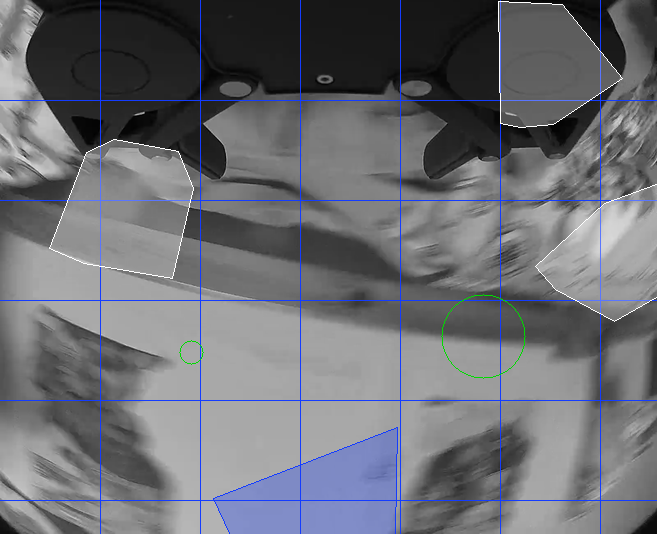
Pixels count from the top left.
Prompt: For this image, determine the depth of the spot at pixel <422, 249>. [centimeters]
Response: 33.5 centimetres

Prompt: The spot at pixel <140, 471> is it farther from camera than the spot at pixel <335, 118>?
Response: yes

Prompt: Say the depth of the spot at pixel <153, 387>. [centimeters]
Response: 30.8 centimetres

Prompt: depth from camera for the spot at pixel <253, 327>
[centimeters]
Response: 35.4 centimetres

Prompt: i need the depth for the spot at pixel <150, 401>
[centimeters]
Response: 30.1 centimetres

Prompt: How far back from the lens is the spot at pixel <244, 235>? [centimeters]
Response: 32.4 centimetres

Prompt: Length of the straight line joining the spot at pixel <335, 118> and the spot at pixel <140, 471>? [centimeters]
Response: 45.1 centimetres

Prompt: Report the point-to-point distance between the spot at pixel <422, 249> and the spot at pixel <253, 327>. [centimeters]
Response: 21.8 centimetres

